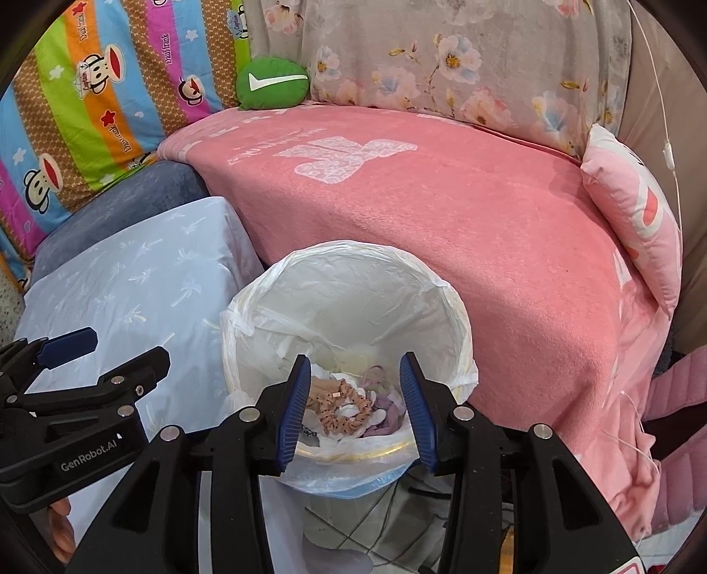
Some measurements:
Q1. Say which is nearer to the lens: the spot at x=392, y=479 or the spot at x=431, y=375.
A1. The spot at x=392, y=479.

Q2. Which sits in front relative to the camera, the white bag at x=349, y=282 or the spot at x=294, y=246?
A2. The white bag at x=349, y=282.

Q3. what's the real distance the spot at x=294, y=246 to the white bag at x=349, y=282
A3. About 6.5 inches.

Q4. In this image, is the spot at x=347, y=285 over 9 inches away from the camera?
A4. Yes.

